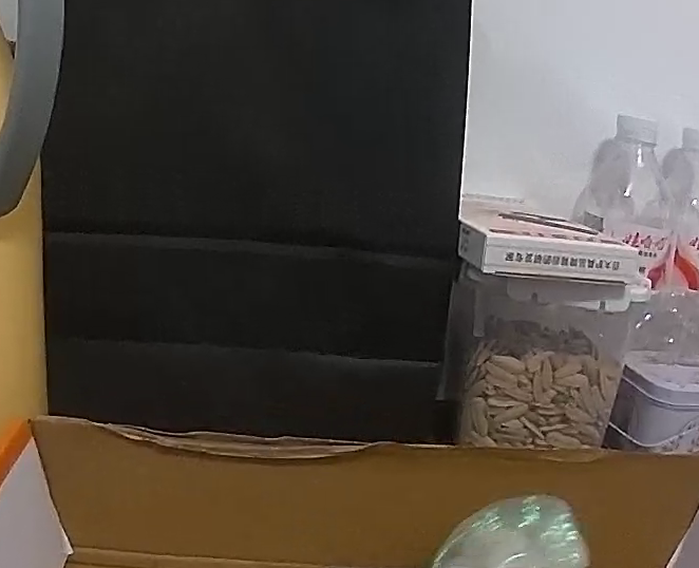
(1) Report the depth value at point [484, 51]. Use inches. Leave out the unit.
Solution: 21.7
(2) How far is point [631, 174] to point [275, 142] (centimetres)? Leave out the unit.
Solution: 28.1
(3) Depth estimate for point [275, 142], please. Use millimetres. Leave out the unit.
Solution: 434
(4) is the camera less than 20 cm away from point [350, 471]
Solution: no
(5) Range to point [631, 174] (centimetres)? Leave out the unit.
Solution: 55.9
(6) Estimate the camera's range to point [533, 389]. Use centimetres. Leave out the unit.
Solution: 46.8
